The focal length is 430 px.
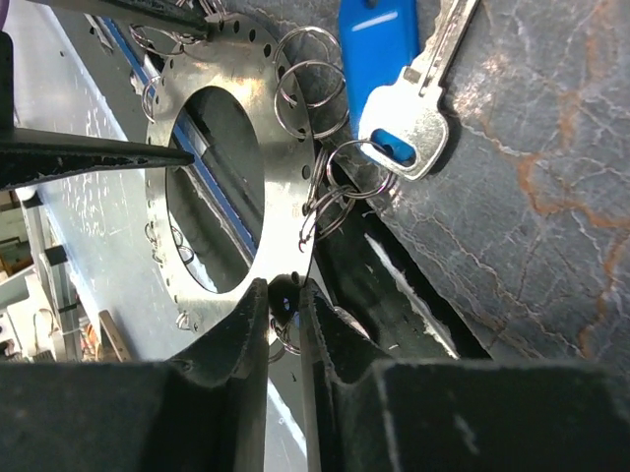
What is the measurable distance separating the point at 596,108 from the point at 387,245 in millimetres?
65

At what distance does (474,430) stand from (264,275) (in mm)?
132

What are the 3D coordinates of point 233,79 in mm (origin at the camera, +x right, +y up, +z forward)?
(-31, 59, 157)

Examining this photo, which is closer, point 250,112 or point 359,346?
point 359,346

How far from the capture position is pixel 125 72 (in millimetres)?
236

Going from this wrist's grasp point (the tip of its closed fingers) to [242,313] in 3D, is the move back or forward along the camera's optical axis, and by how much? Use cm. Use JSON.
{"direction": "back", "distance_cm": 4.3}

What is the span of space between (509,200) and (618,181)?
21mm

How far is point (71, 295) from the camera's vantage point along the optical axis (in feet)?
2.287

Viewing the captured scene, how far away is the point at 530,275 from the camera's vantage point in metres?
0.103

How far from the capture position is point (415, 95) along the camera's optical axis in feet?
0.354

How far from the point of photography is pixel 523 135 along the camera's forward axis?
9.4 centimetres

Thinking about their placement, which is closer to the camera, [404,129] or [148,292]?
[404,129]

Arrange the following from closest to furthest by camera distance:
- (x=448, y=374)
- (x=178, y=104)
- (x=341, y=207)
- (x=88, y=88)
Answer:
1. (x=448, y=374)
2. (x=341, y=207)
3. (x=178, y=104)
4. (x=88, y=88)

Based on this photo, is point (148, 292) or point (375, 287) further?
point (148, 292)

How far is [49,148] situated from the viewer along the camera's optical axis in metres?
0.135

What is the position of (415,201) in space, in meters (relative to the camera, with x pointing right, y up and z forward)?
(0.028, 0.010, 0.120)

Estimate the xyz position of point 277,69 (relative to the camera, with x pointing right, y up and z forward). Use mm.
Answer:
(-13, 55, 141)

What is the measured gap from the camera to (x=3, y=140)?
130mm

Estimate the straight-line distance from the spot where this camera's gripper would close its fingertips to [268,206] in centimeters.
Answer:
3.0

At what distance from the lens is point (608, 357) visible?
9.5 centimetres

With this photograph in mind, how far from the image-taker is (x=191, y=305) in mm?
203

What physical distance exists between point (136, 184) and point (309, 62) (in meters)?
0.188

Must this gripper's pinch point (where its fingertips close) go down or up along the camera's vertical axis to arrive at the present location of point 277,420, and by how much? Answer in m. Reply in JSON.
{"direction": "down", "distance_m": 0.082}

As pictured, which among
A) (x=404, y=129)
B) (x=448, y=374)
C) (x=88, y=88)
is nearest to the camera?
(x=448, y=374)

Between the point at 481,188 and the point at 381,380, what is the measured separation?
0.081m

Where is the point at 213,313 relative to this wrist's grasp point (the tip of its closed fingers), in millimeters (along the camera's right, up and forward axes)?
(-36, -18, 42)

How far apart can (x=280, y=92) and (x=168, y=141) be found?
0.084 m
